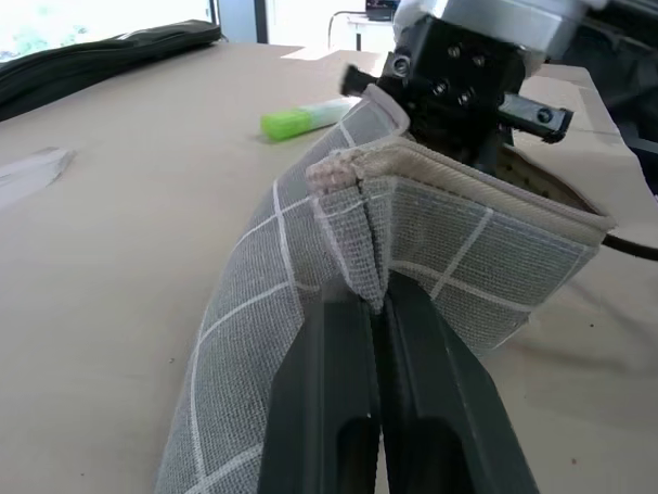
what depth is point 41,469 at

11.4 centimeters.

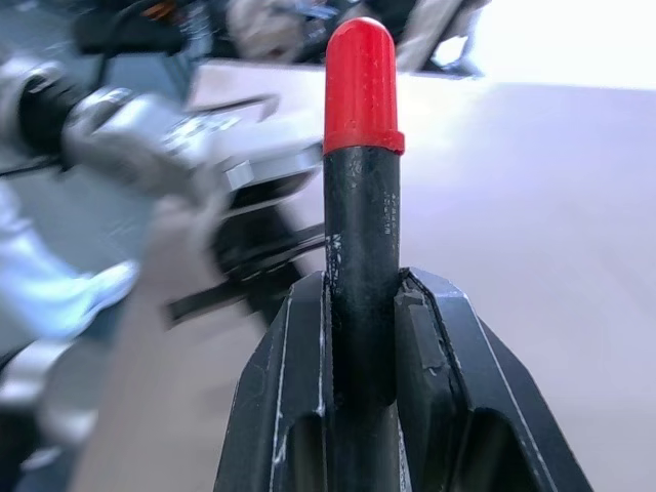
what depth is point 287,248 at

23.3 centimeters.

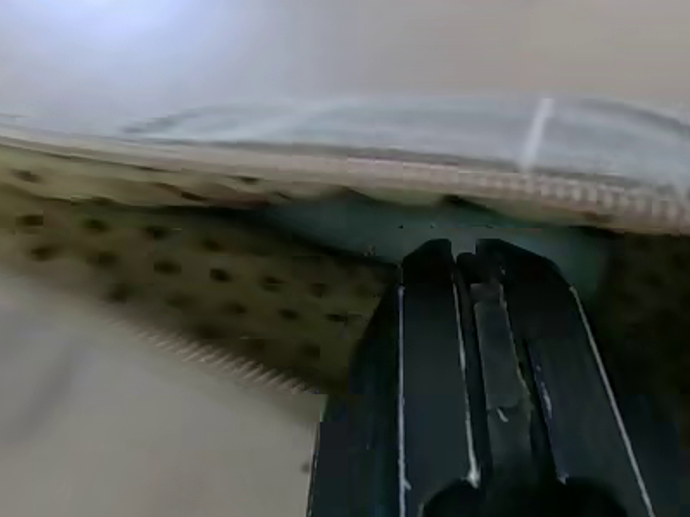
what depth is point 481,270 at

7.7 centimeters.

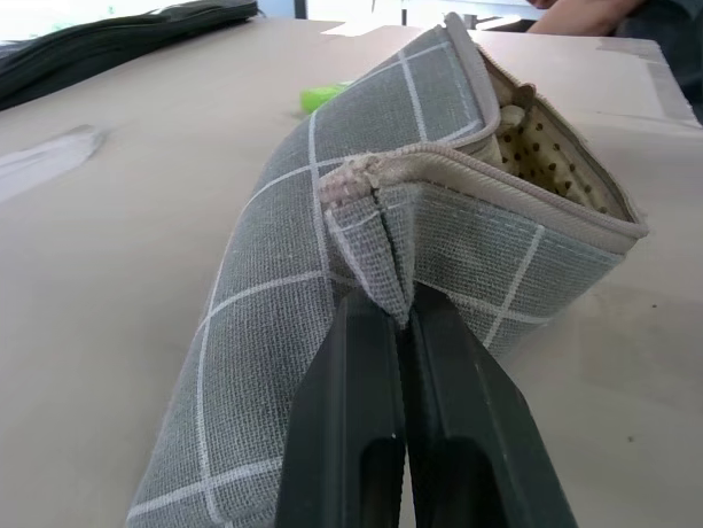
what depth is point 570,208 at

10.0 centimeters.

